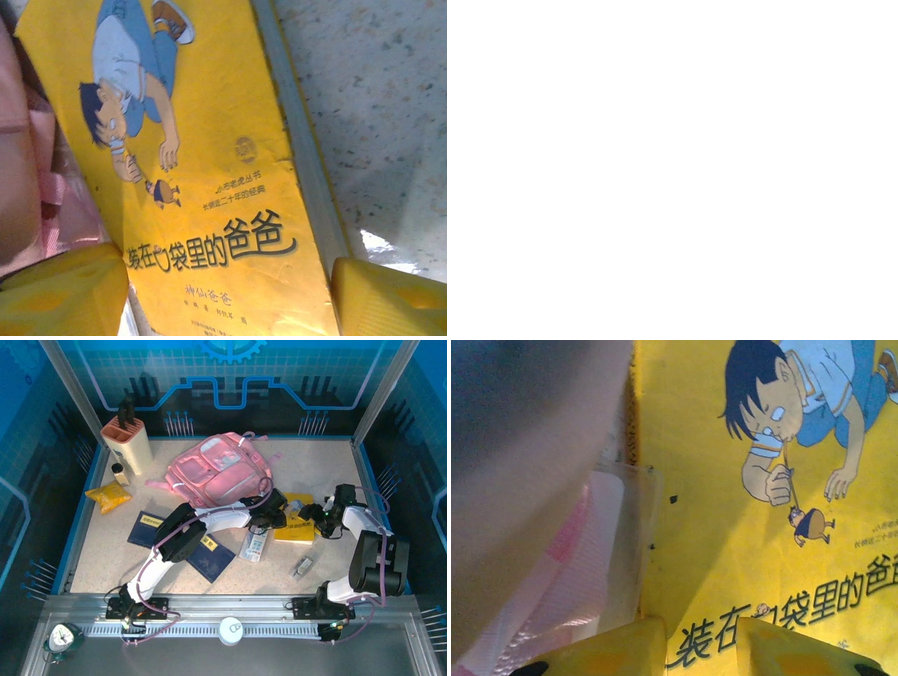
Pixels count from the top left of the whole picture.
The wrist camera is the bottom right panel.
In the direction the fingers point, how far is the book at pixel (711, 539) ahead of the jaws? 0.6 in
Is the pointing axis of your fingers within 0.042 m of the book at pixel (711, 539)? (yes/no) yes
